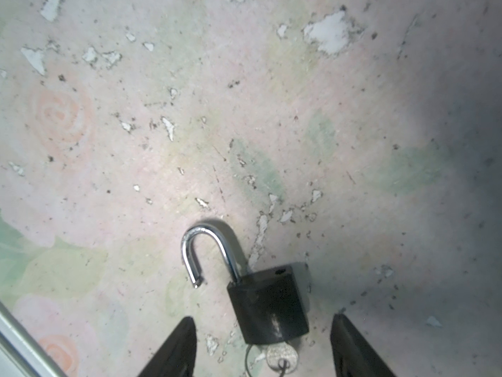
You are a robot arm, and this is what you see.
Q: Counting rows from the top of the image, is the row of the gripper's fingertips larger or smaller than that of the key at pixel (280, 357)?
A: smaller
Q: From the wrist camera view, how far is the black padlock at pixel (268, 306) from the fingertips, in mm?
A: 13
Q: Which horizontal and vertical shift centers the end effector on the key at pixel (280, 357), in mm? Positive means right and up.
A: 11, -40
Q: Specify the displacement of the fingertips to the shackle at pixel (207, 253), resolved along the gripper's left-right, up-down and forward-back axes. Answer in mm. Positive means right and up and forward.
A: -26, 7, 34
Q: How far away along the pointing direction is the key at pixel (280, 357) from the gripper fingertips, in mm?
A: 13
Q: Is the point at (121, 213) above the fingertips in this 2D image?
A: yes
